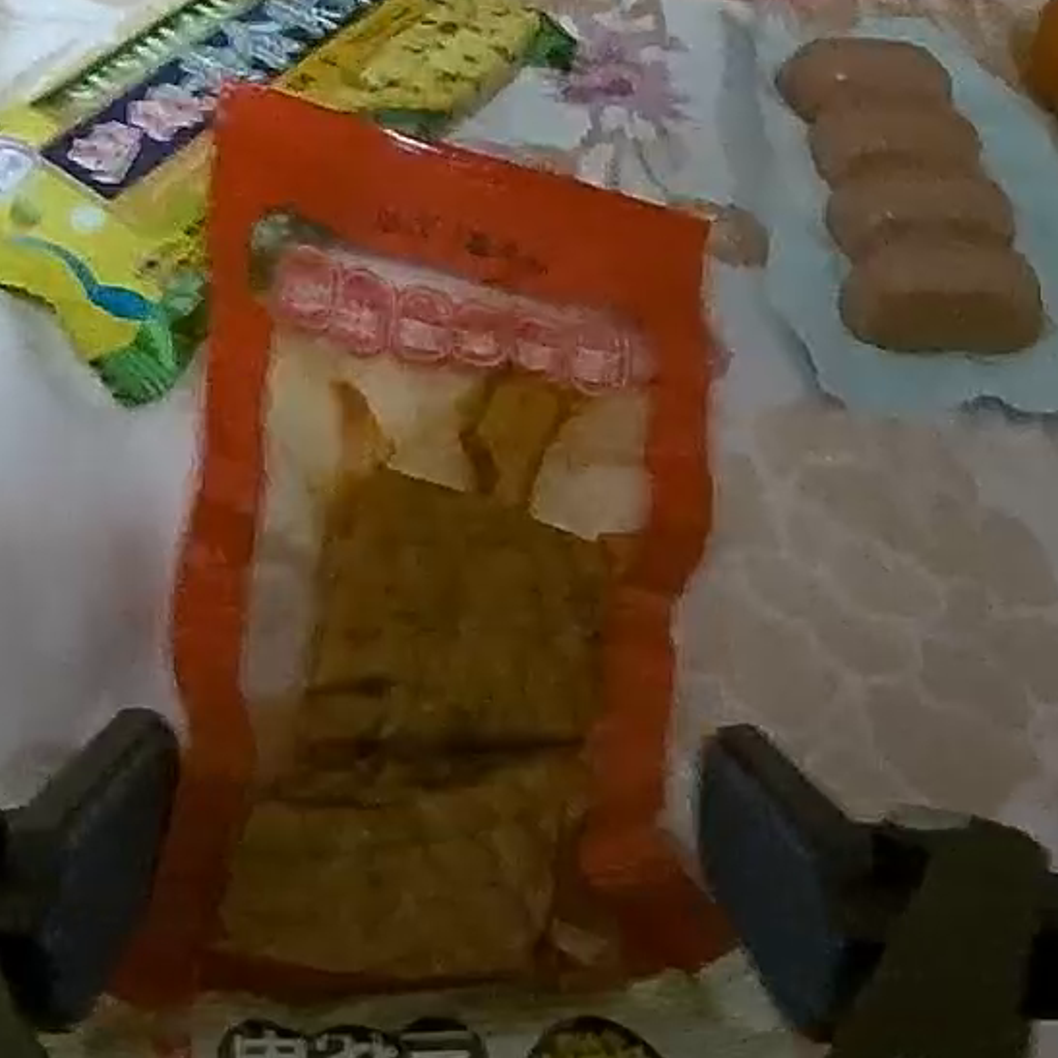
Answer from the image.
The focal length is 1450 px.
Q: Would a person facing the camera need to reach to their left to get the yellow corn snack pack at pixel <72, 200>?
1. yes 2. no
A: 2
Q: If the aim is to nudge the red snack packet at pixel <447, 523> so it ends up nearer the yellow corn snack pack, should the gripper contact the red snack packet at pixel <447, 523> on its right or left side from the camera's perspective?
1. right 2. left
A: 1
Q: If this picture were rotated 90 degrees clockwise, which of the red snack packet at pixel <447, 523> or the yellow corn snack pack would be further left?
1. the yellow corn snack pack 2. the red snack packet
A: 2
